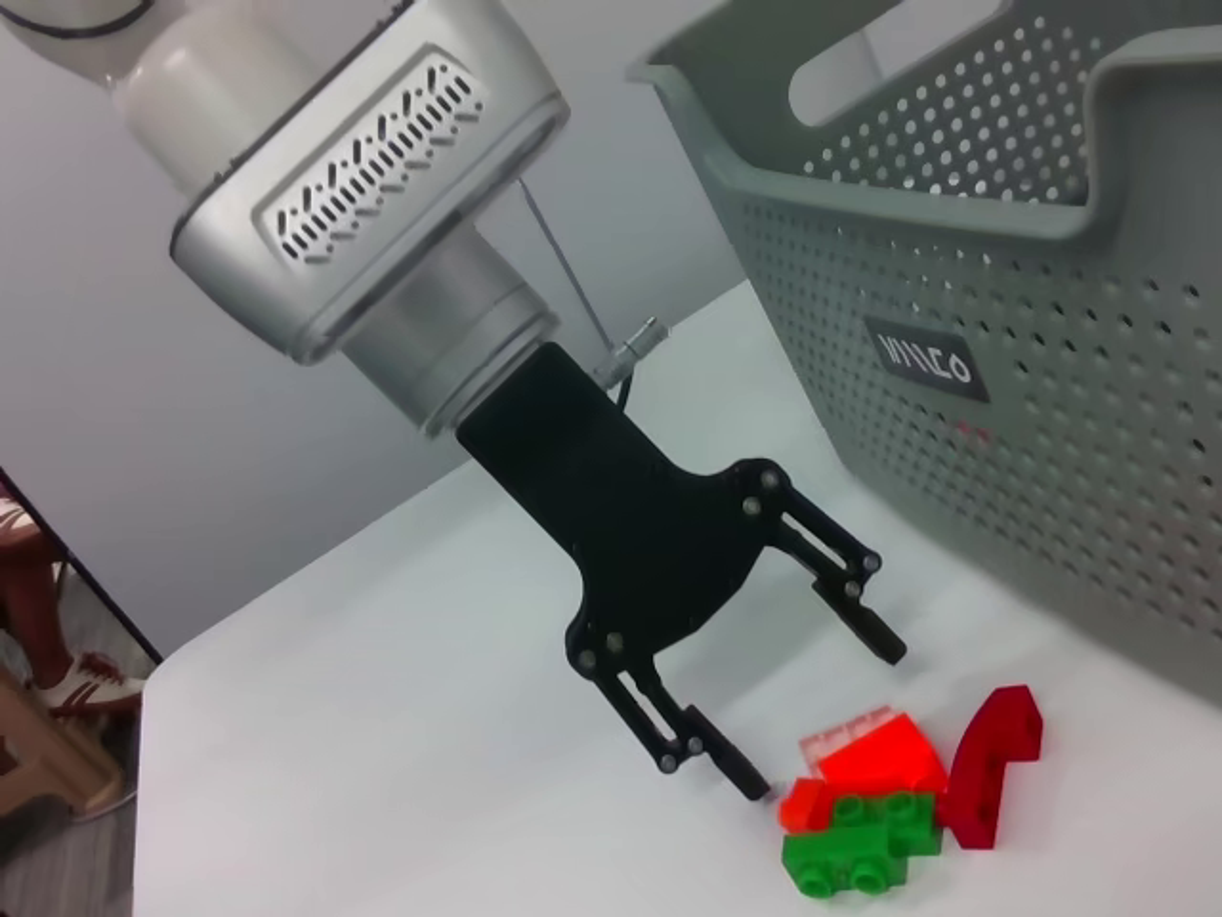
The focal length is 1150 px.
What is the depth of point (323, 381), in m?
0.796
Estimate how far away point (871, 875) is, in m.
0.319
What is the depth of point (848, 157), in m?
0.502
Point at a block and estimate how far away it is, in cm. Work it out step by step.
Location: (833, 860)
Opposite edges: (788, 867), (896, 857)
Size in the image = sqrt((896 - 788)^2 + (867 - 857)^2) = 108 px
True size ≈ 3.1 cm
Distance from the camera = focal length * true size / size in the image = 1150 * 3.1 / 108 = 33.0 cm
